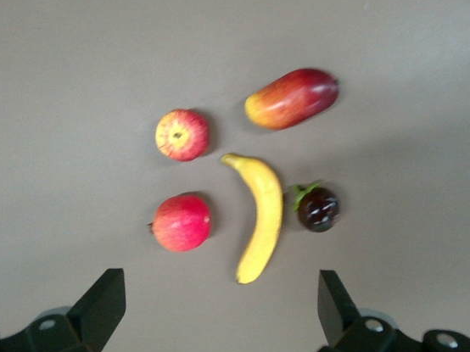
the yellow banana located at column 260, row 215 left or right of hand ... Right
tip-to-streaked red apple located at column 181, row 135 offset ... 0.068 m to the left, 0.075 m up, 0.263 m forward
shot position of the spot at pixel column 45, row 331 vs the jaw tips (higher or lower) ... Lower
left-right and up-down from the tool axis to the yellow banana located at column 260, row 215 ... 0.035 m to the right, 0.035 m down
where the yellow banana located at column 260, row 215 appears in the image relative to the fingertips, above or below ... Above
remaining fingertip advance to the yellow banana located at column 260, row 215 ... 0.291 m
